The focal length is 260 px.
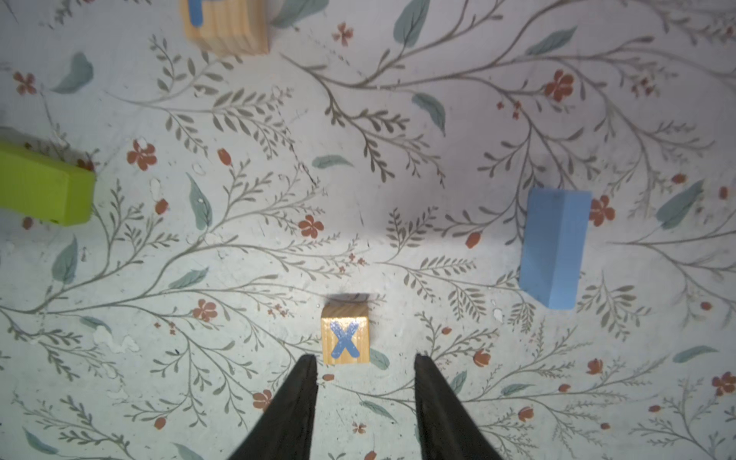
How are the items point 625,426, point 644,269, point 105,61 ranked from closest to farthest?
point 105,61 → point 644,269 → point 625,426

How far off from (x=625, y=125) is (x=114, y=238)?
1.031ft

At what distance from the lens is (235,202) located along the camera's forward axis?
156 mm

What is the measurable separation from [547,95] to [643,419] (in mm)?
230

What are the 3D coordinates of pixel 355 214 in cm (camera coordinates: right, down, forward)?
(-0.6, -0.6, 15.8)

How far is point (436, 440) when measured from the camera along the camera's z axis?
68mm

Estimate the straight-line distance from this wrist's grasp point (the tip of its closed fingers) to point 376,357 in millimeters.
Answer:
91

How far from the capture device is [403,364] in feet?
0.585

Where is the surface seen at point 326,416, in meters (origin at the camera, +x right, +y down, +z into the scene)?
(-0.028, 0.130, 0.185)

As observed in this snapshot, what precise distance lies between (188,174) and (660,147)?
0.281 m

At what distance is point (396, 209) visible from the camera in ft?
0.519

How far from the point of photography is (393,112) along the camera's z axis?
5.82 inches

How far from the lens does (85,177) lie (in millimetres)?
146

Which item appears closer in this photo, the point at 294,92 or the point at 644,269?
the point at 294,92

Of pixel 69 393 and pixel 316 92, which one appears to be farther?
pixel 69 393

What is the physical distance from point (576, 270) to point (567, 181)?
53 mm

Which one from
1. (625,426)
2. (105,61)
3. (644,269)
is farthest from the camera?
(625,426)

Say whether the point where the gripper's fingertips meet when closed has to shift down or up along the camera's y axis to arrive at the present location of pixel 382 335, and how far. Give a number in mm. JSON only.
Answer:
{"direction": "down", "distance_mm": 20}

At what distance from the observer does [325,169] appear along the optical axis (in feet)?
0.503

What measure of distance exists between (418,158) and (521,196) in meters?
0.068

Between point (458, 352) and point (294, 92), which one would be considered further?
point (458, 352)

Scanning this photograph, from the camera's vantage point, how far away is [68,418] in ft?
0.597

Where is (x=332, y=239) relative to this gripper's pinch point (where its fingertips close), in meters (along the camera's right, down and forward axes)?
(-0.019, -0.042, 0.067)

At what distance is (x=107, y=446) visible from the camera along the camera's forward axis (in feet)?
0.612

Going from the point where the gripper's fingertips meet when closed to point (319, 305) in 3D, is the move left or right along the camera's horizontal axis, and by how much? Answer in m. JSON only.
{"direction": "left", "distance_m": 0.029}

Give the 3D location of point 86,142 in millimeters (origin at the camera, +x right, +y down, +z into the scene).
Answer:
(-161, -44, 148)

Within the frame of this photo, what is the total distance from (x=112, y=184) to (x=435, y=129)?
7.61 inches
